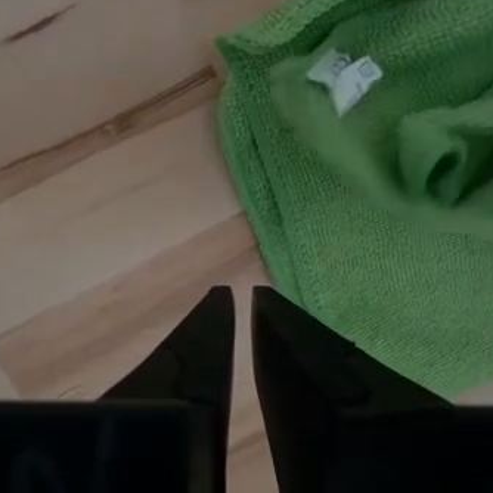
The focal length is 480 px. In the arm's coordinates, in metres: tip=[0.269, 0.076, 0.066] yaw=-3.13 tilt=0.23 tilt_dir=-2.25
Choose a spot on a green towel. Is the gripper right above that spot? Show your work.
Green towel: pixel (459, 207)
Going straight down, the gripper lands at: (199, 246)
Offset right in the image ≈ 0.104 m
Offset up in the image ≈ 0.014 m
Image right, in the arm's axes = (cos(yaw), sin(yaw)) = (cos(-3.13), sin(-3.13)) = (-1.000, -0.012)
Image up, in the arm's axes = (-sin(yaw), cos(yaw)) = (0.012, -1.000)
Move = offset right × image right + offset up × image up = 0.104 × (-1.000, -0.012) + 0.014 × (0.012, -1.000) = (-0.104, -0.015) m
Goal = tip + move = (0.269, 0.076) + (-0.104, -0.015) = (0.165, 0.061) m
Distance to move = √((-0.104)² + (-0.015)²) = 0.105 m
Lined up (within 0.02 m)? 0.105 ≥ 0.02, so no
